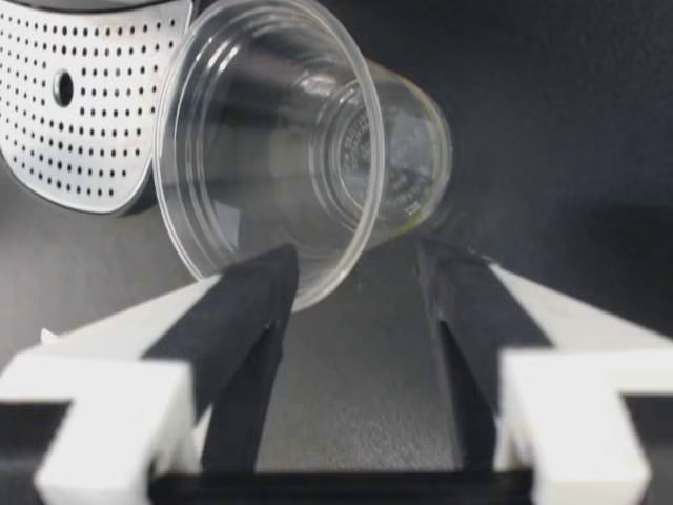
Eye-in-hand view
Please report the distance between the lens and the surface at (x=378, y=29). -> 24.3 cm.
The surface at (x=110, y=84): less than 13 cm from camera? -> No.
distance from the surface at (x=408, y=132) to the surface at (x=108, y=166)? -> 15.6 cm.
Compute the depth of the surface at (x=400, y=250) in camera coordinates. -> 24.5 cm.
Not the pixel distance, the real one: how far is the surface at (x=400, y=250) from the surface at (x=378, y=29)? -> 8.1 cm.
